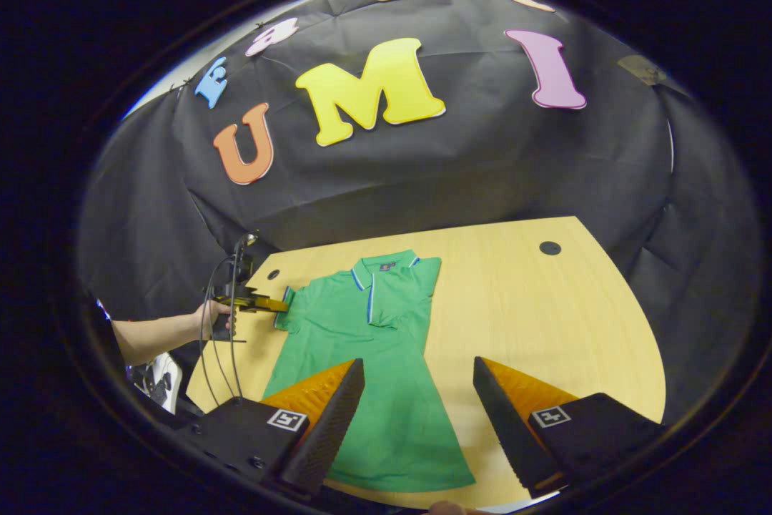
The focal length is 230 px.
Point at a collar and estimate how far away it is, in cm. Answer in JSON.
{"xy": [405, 258], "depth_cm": 57.4}
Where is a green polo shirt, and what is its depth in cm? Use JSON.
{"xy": [358, 315], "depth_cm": 44.9}
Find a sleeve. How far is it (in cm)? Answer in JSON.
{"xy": [402, 290], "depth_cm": 48.0}
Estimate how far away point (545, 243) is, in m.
0.495
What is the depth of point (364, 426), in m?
0.256
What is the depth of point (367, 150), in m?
0.510
